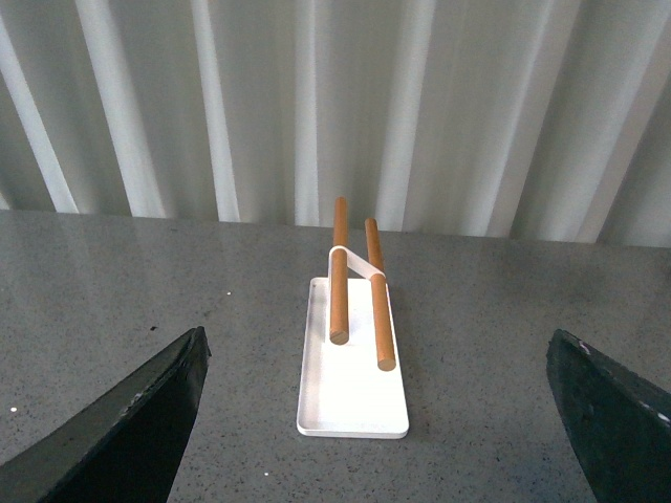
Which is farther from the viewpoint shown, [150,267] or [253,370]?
[150,267]

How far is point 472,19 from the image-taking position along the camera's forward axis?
573mm

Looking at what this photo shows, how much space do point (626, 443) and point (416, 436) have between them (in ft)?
1.132

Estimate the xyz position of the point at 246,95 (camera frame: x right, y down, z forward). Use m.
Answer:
(-0.137, -0.253, 0.650)

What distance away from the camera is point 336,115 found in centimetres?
64.9

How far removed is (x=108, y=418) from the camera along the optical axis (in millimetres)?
68

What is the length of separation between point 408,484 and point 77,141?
2.423ft

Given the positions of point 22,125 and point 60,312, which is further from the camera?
point 22,125

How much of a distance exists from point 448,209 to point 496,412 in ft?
1.374

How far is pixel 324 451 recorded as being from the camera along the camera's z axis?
0.377m

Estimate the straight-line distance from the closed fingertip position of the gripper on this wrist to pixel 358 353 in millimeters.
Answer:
387

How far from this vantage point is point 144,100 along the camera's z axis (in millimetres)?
654

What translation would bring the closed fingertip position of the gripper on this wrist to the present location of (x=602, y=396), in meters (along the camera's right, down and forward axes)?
(0.044, 0.006, -0.020)

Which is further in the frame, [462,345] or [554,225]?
[554,225]

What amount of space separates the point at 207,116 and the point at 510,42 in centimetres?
46.4

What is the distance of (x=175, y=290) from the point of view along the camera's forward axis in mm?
577

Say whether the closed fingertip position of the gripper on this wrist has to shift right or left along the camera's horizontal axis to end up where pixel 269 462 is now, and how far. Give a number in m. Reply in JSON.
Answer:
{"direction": "left", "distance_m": 0.066}

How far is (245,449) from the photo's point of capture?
37.7cm

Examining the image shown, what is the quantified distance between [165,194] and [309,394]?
0.498m

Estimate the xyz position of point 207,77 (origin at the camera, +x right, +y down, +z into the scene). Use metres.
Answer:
(-0.189, -0.268, 0.616)

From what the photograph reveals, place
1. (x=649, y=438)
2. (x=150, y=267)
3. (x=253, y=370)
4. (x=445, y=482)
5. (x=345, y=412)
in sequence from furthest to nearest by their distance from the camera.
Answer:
(x=150, y=267), (x=253, y=370), (x=345, y=412), (x=445, y=482), (x=649, y=438)

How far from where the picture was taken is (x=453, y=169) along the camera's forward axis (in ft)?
2.342

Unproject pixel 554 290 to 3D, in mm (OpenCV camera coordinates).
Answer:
(324, 49, 614)

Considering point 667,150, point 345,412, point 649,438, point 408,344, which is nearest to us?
point 649,438

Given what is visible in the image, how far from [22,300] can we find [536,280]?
72.7 cm

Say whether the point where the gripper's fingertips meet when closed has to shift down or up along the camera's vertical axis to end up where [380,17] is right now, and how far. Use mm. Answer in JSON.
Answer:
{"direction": "up", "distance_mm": 359}

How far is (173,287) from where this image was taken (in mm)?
584
